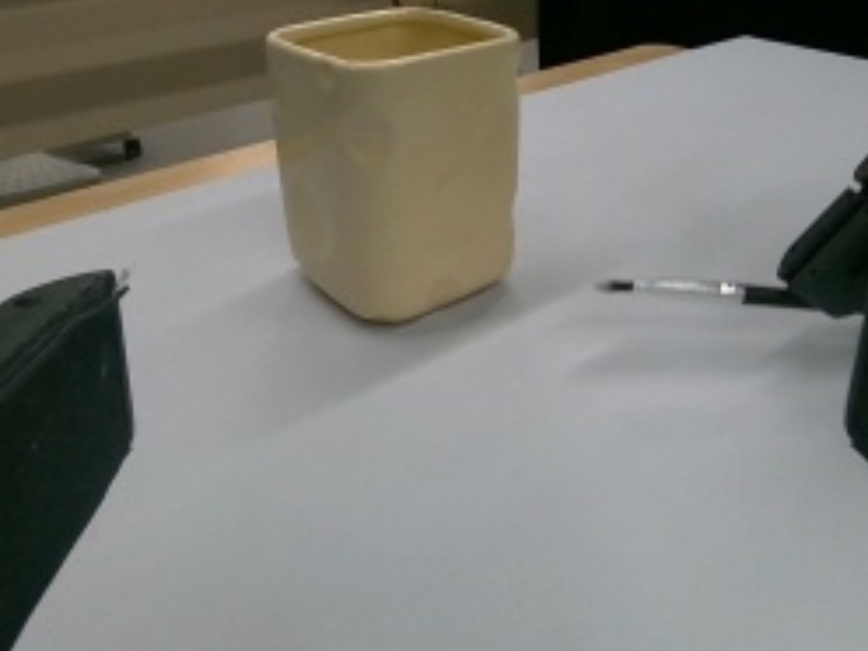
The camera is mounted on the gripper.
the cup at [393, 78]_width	94 millimeters
